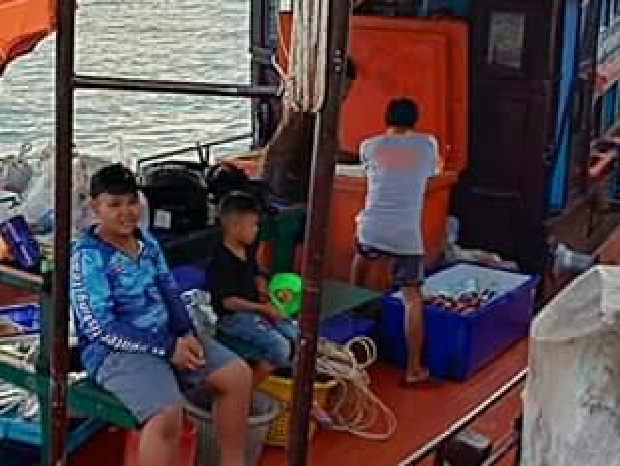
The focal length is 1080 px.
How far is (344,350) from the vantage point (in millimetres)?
5441

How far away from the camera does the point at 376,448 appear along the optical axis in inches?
200

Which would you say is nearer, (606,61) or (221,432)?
(221,432)

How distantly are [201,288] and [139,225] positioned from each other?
1589mm

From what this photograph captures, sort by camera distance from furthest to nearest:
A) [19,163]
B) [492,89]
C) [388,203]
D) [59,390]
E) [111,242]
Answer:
[492,89] → [388,203] → [19,163] → [111,242] → [59,390]

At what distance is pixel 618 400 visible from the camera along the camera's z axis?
1854mm

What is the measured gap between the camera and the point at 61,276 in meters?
3.07

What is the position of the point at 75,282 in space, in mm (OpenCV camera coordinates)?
(-875, 185, 3966)

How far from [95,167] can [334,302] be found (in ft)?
4.31

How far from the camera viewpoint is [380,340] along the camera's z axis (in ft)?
20.0

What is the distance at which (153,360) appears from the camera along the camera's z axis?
156 inches

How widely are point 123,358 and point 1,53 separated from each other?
4.74 feet

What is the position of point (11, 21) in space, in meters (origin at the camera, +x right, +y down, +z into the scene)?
(-0.79, -0.56, 2.79)

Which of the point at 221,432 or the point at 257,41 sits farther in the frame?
the point at 257,41

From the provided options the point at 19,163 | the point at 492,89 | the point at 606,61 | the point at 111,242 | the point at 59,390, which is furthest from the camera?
the point at 606,61

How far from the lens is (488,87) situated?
7053 millimetres

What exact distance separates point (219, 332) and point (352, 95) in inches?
118

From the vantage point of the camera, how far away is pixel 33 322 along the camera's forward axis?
4783 millimetres

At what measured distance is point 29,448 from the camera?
4.29 m

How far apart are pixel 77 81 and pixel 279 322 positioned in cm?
232

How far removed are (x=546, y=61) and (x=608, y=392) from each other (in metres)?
5.29

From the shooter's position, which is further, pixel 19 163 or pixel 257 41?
pixel 257 41

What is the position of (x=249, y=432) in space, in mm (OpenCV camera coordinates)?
(-264, 860, 4685)
